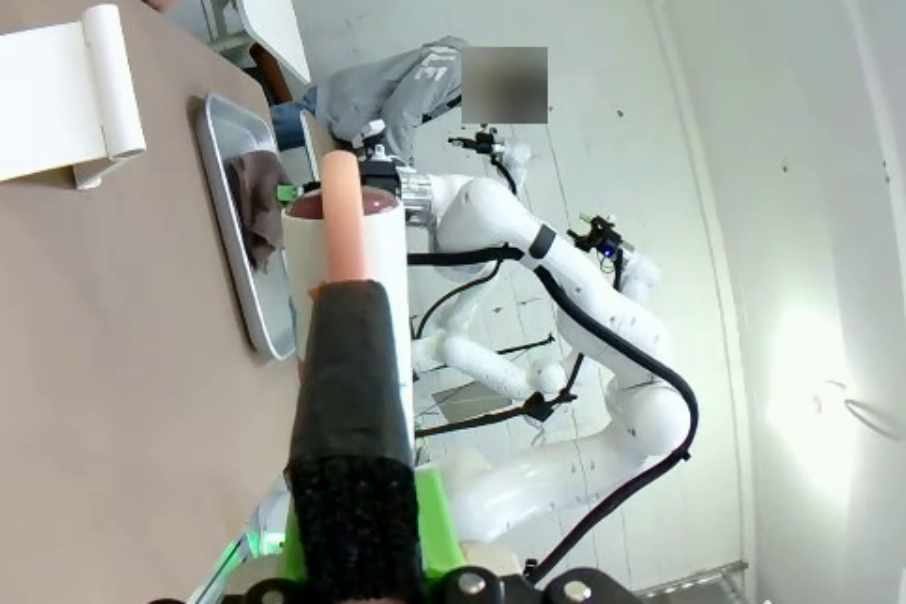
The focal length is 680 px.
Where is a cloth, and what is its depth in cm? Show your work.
Location: (254, 175)
Opposite edges: (250, 153), (277, 249)
Size in pixels = sqrt((277 - 250)**2 + (249 - 153)**2) = 100 px
Actual size ~ 15.1 cm
Depth = focal length * actual size / size in pixels = 680 * 15.1 / 100 = 102.7 cm
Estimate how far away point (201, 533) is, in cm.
59.8
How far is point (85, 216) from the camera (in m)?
0.508
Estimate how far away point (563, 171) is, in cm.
378.7
